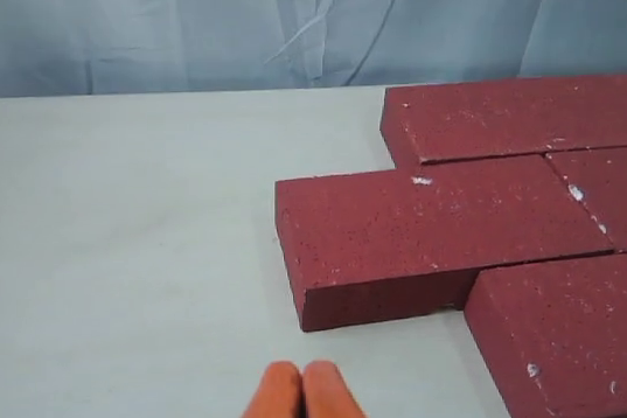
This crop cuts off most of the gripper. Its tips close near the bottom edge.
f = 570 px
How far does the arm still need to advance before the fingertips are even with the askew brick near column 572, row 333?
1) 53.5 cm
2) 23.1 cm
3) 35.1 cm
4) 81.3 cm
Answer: 2
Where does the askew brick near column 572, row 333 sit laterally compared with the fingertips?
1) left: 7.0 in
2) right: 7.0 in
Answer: 2
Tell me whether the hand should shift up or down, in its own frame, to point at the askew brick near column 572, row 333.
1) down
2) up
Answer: 1
